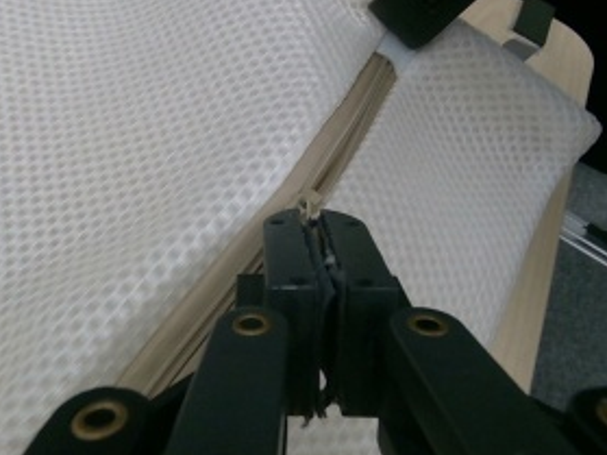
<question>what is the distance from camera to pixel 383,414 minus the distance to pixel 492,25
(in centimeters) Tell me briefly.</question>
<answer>Around -20.4 centimeters, I think.</answer>
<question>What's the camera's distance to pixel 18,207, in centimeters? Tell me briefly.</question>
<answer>Depth: 14.5 centimeters.</answer>
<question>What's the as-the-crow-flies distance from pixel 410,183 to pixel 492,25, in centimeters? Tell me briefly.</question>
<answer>Estimated: 16.4 centimeters.</answer>
